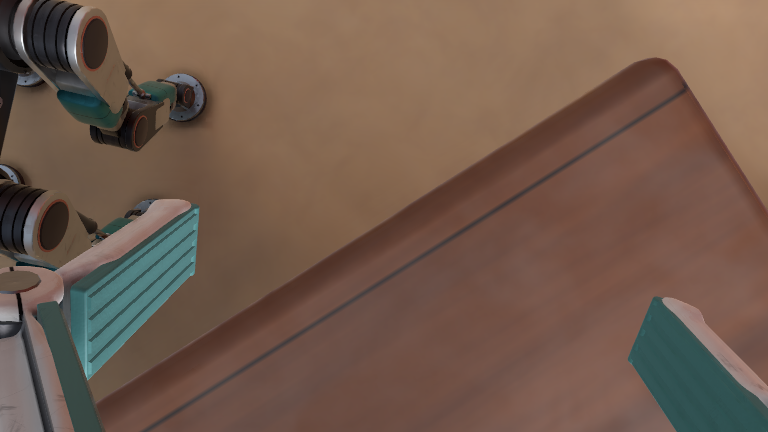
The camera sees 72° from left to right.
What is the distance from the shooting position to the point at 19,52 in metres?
0.602

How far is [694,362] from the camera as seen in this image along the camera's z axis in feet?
0.459

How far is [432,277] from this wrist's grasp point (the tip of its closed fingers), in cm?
9.6

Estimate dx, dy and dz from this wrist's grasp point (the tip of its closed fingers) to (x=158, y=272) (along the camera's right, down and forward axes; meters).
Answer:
(-0.073, -0.006, -0.025)

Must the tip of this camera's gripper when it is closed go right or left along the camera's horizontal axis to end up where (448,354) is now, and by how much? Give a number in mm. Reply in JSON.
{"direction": "right", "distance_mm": 21}

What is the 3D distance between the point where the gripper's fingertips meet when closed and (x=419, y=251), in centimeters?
9.5

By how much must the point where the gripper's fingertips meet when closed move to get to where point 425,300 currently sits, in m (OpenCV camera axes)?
(0.010, 0.021, 0.095)

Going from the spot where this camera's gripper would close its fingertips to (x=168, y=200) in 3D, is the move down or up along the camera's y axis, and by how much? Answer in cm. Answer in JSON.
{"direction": "up", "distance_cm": 2.6}

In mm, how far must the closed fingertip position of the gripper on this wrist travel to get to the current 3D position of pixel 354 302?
101

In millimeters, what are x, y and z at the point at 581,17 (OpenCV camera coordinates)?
(404, -406, 1083)

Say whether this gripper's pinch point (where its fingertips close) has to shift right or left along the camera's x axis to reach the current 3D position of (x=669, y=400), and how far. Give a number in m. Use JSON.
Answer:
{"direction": "right", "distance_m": 0.068}

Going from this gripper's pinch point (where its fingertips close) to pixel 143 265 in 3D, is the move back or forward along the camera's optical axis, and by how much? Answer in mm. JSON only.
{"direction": "back", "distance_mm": 37}

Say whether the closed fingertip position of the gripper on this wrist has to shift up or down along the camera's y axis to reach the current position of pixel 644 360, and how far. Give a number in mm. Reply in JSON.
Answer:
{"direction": "down", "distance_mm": 23}

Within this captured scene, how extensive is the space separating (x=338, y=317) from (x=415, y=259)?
0.048m

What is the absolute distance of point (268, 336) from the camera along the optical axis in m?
0.266

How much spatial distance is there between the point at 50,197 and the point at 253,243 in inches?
19.55

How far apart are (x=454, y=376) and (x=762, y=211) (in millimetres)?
176

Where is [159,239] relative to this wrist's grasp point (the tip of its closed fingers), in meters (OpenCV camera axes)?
(-0.072, -0.015, -0.029)

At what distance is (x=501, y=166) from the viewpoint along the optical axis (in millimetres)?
267

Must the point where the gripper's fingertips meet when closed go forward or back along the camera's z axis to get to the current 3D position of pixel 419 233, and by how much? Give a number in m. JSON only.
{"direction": "forward", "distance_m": 0.095}
